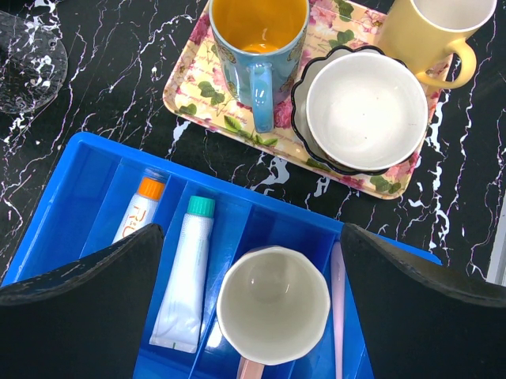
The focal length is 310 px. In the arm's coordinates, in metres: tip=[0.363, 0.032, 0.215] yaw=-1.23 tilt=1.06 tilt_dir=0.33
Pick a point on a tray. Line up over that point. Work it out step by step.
Tray: pixel (337, 21)
Where the gripper would land: (254, 244)
Error right in the image ≈ 0.107 m
Error up in the image ≈ 0.271 m
Image right, in the arm's axes = (cos(yaw), sin(yaw)) = (cos(-1.23), sin(-1.23)) = (0.334, -0.942)
Image up, in the arm's axes = (-sin(yaw), cos(yaw)) = (0.942, 0.334)
Move = error right × image right + error up × image up = 0.107 × (0.334, -0.942) + 0.271 × (0.942, 0.334) = (0.291, -0.010) m
Goal = tip + move = (0.363, 0.032) + (0.291, -0.010) = (0.654, 0.022) m
Distance to move = √(0.291² + (-0.010)²) = 0.291 m
Already lined up (within 0.02 m)? 0.291 ≥ 0.02, so no
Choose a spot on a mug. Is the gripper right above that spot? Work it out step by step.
Mug: pixel (422, 31)
Where the gripper would land: (254, 244)
Error right in the image ≈ 0.157 m
Error up in the image ≈ 0.188 m
Image right, in the arm's axes = (cos(yaw), sin(yaw)) = (cos(-1.23), sin(-1.23)) = (0.334, -0.942)
Image up, in the arm's axes = (-sin(yaw), cos(yaw)) = (0.942, 0.334)
Move = error right × image right + error up × image up = 0.157 × (0.334, -0.942) + 0.188 × (0.942, 0.334) = (0.230, -0.085) m
Goal = tip + move = (0.363, 0.032) + (0.230, -0.085) = (0.593, -0.053) m
Distance to move = √(0.230² + (-0.085)²) = 0.245 m
Lined up (within 0.02 m)? 0.245 ≥ 0.02, so no
